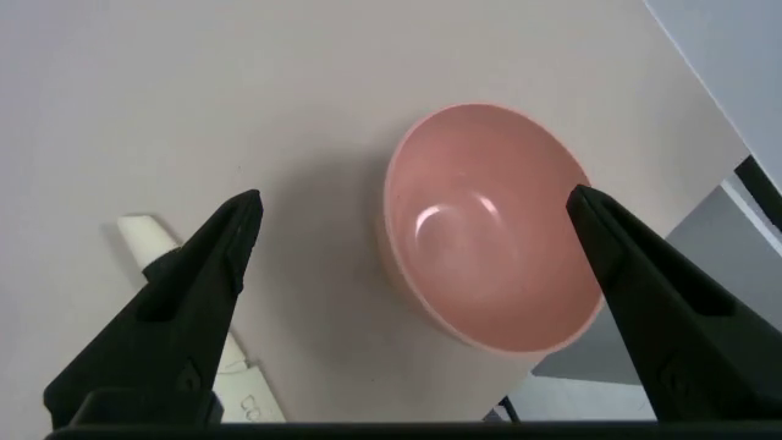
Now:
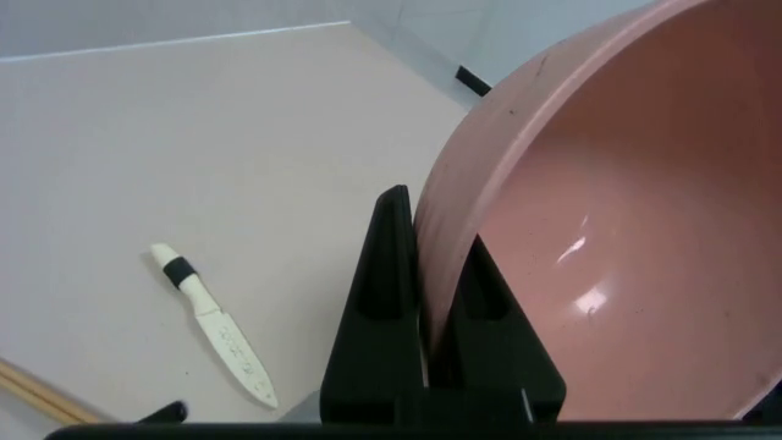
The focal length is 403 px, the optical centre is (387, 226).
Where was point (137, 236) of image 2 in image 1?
[93, 189]
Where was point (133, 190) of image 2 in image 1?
[86, 85]
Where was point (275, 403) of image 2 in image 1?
out of view
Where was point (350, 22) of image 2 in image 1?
out of view
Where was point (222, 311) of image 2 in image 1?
[240, 354]
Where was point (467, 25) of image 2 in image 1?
out of view
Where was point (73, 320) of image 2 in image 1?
out of view
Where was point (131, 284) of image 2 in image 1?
[81, 291]
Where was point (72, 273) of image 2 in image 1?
out of view
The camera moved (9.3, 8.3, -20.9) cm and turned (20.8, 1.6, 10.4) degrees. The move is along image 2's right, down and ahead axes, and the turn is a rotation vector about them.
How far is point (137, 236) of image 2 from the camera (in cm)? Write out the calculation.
In image 1: (93, 189)
Lens distortion: small
With the camera's turn undone = (93, 189) rotated by (-20.8, -1.6, -10.4) degrees = (69, 399)
Shift in y = 399 - 236 = 163 px
Pixels from centre = 399 - 226 = 173 px
Depth = (focal length * move down - pixels from centre * move ahead) / shift = (403 * 8.3 - 173 * (-20.9)) / 163 = (3344.9 - (-3615.7)) / 163 = 6960.6 / 163 = 42.7 cm
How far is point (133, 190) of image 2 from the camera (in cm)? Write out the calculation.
In image 1: (86, 85)
Lens distortion: small
With the camera's turn undone = (86, 85) rotated by (-20.8, -1.6, -10.4) degrees = (72, 291)
Shift in y = 291 - 190 = 101 px
Pixels from centre = 291 - 226 = 65 px
Depth = (focal length * move down - pixels from centre * move ahead) / shift = (403 * 8.3 - 65 * (-20.9)) / 101 = (3344.9 - (-1358.5)) / 101 = 4703.4 / 101 = 46.6 cm
